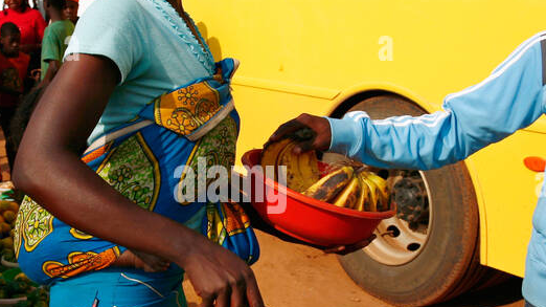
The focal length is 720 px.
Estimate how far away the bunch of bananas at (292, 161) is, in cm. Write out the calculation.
Edges: (268, 143), (316, 181)
Actual span ≈ 19.8 cm
Apparent span = √((316 − 268)² + (181 − 143)²) = 61 px
Depth = focal length × actual span ÷ apparent span = 720 × 19.8 ÷ 61 = 233.7 cm
